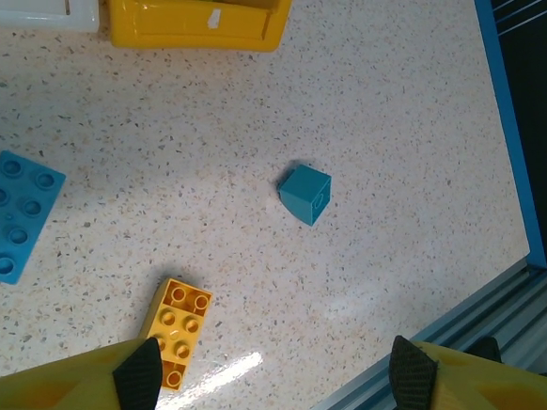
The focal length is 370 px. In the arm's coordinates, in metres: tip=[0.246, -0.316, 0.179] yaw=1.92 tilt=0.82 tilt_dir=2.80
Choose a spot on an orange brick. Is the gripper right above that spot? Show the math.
Orange brick: at (178, 329)
Going straight down, the gripper lands at: (129, 307)
Offset right in the image ≈ 0.026 m
Offset up in the image ≈ -0.014 m
Image right, in the arm's axes = (cos(yaw), sin(yaw)) = (cos(1.92), sin(1.92)) = (-0.342, 0.940)
Image up, in the arm's axes = (-sin(yaw), cos(yaw)) = (-0.940, -0.342)
Move = offset right × image right + offset up × image up = 0.026 × (-0.342, 0.940) + (-0.014) × (-0.940, -0.342) = (0.004, 0.029) m
Target = tip + move = (0.246, -0.316) + (0.004, 0.029) = (0.250, -0.287) m
Length of the move = √(0.004² + 0.029²) = 0.029 m
Lined up (within 0.02 m)? 0.029 ≥ 0.02, so no
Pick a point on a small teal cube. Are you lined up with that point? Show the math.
Small teal cube: at (304, 194)
Going straight down, the gripper lands at: (129, 307)
Offset right in the image ≈ 0.119 m
Offset up in the image ≈ 0.082 m
Image right, in the arm's axes = (cos(yaw), sin(yaw)) = (cos(1.92), sin(1.92)) = (-0.342, 0.940)
Image up, in the arm's axes = (-sin(yaw), cos(yaw)) = (-0.940, -0.342)
Move = offset right × image right + offset up × image up = 0.119 × (-0.342, 0.940) + 0.082 × (-0.940, -0.342) = (-0.118, 0.084) m
Target = tip + move = (0.246, -0.316) + (-0.118, 0.084) = (0.128, -0.232) m
Length of the move = √((-0.118)² + 0.084²) = 0.145 m
Lined up (within 0.02 m)? 0.145 ≥ 0.02, so no
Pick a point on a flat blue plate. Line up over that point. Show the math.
Flat blue plate: at (3, 216)
Going straight down, the gripper lands at: (129, 307)
Offset right in the image ≈ -0.068 m
Offset up in the image ≈ 0.049 m
Image right, in the arm's axes = (cos(yaw), sin(yaw)) = (cos(1.92), sin(1.92)) = (-0.342, 0.940)
Image up, in the arm's axes = (-sin(yaw), cos(yaw)) = (-0.940, -0.342)
Move = offset right × image right + offset up × image up = -0.068 × (-0.342, 0.940) + 0.049 × (-0.940, -0.342) = (-0.023, -0.081) m
Target = tip + move = (0.246, -0.316) + (-0.023, -0.081) = (0.223, -0.397) m
Length of the move = √((-0.023)² + (-0.081)²) = 0.084 m
Lined up already (within 0.02 m)? 0.084 ≥ 0.02, so no
